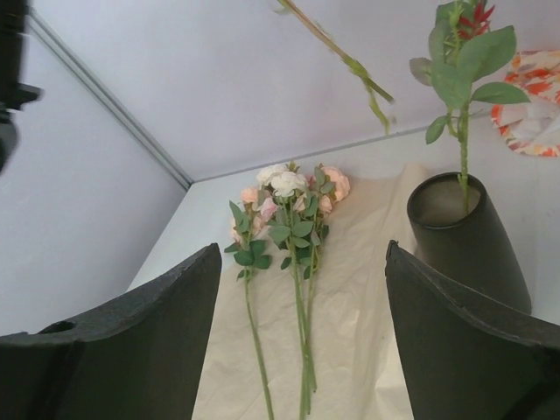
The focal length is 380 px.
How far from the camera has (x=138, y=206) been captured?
1.067m

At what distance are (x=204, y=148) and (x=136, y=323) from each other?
3.330ft

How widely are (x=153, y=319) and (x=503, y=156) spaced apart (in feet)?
2.167

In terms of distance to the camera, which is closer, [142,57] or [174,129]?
[142,57]

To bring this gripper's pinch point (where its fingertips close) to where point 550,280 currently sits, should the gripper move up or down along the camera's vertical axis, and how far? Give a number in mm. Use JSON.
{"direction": "down", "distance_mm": 69}

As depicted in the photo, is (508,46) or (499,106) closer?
(508,46)

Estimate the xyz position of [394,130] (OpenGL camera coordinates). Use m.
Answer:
(0.252, 0.175, -0.816)

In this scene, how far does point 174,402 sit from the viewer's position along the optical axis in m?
0.098

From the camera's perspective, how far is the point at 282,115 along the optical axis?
88.6cm

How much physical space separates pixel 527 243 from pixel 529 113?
230mm

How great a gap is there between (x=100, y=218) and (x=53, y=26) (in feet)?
1.489

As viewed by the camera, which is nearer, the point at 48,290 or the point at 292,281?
the point at 292,281

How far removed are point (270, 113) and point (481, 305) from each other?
84.7cm

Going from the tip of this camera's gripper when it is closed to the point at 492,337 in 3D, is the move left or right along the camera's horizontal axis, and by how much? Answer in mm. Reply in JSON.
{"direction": "right", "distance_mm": 28}

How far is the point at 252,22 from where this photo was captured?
28.83 inches

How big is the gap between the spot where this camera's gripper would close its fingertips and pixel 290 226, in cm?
54.1

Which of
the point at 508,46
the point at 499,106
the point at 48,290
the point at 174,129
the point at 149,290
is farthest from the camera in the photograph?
the point at 174,129

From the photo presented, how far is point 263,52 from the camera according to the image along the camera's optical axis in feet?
2.543

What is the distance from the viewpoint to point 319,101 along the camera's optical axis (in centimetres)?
82.4

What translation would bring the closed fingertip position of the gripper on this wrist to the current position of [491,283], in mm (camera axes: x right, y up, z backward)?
(198, -55, -205)

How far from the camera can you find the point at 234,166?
1081 mm

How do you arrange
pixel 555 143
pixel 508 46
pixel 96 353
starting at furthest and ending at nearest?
pixel 555 143, pixel 508 46, pixel 96 353

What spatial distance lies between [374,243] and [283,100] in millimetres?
414

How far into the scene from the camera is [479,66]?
25.0cm

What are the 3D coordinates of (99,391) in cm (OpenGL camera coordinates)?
(-3.0, -3.0, -6.4)

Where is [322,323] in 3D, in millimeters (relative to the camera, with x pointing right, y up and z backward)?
(65, -173, -571)

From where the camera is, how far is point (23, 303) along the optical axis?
82.1 centimetres
